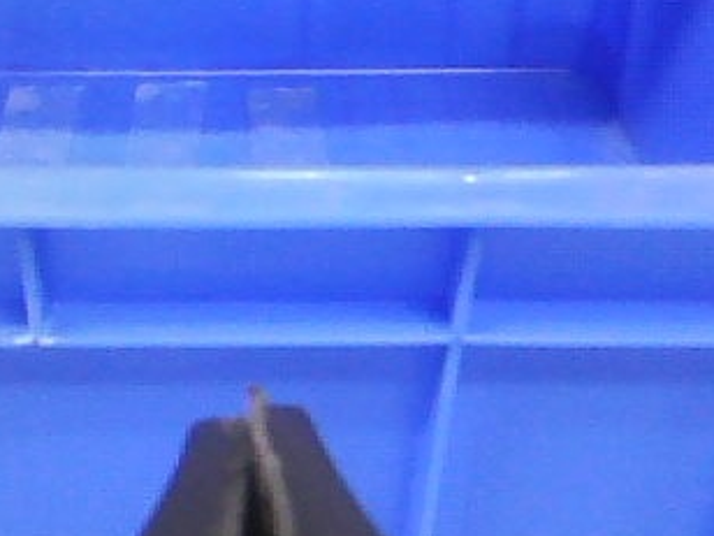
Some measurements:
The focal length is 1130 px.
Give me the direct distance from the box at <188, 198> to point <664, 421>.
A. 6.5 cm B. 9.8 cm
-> B. 9.8 cm
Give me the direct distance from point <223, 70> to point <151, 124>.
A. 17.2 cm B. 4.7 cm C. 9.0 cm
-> B. 4.7 cm
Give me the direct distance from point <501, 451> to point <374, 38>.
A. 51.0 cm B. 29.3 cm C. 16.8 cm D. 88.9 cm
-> B. 29.3 cm
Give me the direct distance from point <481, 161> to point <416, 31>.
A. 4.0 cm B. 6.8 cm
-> B. 6.8 cm
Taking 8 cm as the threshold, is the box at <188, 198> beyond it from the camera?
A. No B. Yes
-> B. Yes
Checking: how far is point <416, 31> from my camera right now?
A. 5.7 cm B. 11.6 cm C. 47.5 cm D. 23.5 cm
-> C. 47.5 cm
